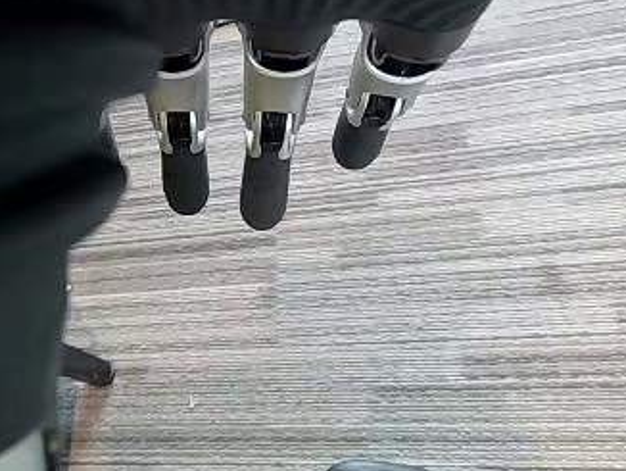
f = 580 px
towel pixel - not visible
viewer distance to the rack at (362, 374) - not in frame
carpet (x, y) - (529, 264)
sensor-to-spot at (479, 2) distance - 8.9 centimetres
